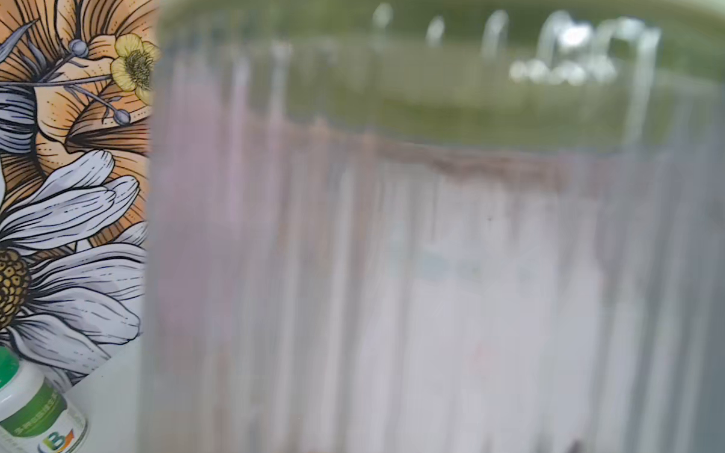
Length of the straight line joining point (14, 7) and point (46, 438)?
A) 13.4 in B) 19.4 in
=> A) 13.4 in
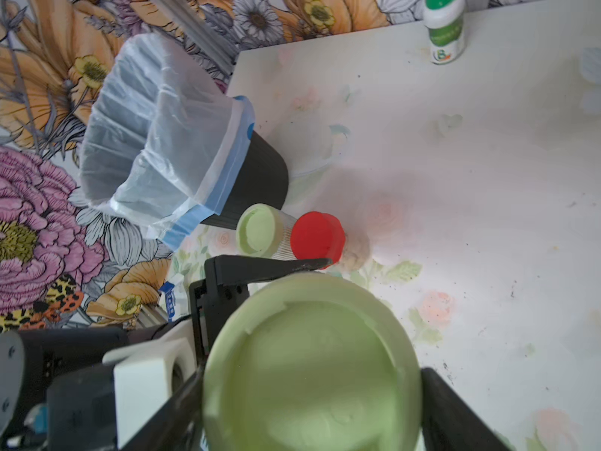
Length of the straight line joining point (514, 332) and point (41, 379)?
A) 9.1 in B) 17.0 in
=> B) 17.0 in
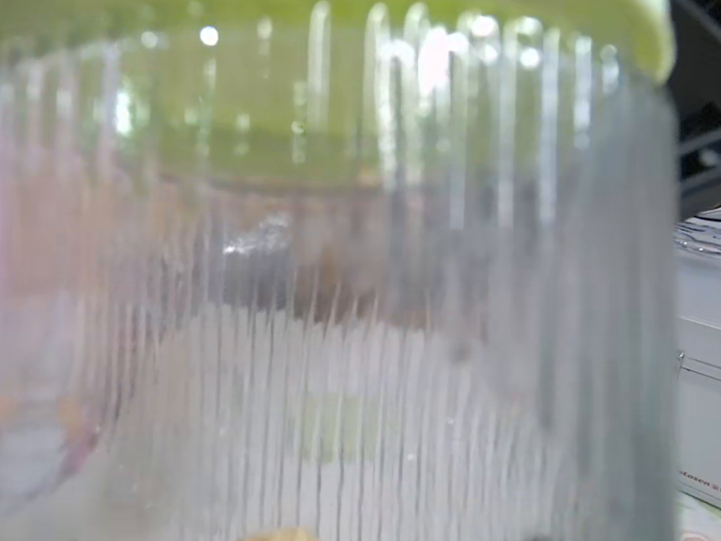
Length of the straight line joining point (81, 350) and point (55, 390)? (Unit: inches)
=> 0.2 in
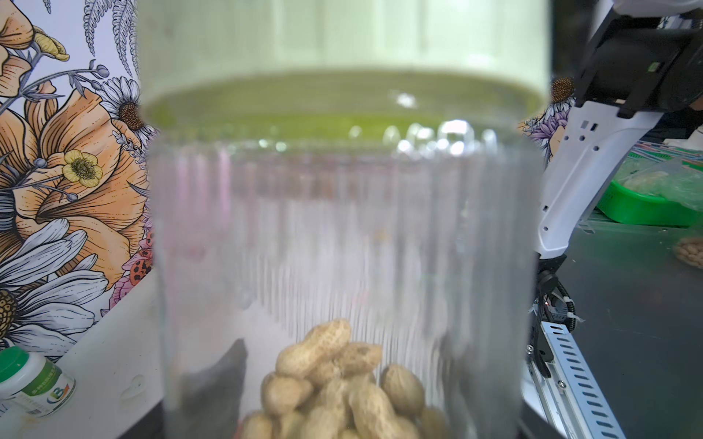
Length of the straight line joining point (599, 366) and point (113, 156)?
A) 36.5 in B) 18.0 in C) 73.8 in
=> A) 36.5 in
